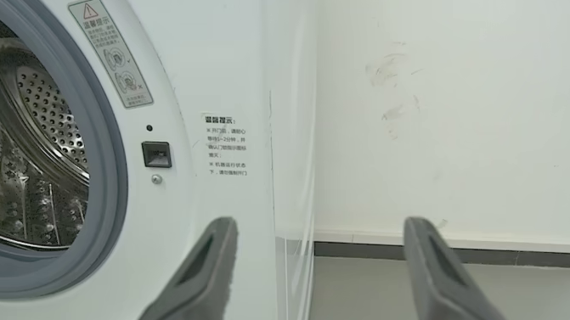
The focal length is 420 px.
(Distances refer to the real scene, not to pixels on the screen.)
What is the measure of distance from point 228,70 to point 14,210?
60.2cm

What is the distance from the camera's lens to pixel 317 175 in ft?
3.254

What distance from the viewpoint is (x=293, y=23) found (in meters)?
0.429

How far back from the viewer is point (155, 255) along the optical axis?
40.3 cm

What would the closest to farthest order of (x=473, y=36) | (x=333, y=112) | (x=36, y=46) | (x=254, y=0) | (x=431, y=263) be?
(x=431, y=263) < (x=254, y=0) < (x=36, y=46) < (x=473, y=36) < (x=333, y=112)

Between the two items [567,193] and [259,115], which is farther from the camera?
[567,193]

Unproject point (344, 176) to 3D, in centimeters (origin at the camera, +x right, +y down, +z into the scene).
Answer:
(14.0, 4.0, 98.2)

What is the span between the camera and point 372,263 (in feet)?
3.359

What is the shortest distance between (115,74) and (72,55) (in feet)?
0.116

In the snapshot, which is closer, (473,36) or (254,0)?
(254,0)

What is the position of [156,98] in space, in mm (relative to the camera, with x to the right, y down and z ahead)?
(-101, -48, 346)

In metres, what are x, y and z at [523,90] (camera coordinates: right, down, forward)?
(0.491, -0.145, 0.846)

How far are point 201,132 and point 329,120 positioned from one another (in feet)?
2.086

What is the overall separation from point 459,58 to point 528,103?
0.576 feet

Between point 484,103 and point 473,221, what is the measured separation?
11.12 inches

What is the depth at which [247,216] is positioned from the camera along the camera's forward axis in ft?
1.148

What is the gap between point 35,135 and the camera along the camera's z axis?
827 mm

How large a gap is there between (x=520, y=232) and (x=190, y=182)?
88.4cm

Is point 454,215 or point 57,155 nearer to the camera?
point 57,155

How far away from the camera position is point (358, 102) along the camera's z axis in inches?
36.13

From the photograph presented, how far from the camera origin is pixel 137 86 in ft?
1.134

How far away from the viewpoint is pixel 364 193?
0.989 metres

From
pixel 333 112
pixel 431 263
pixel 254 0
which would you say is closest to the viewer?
pixel 431 263
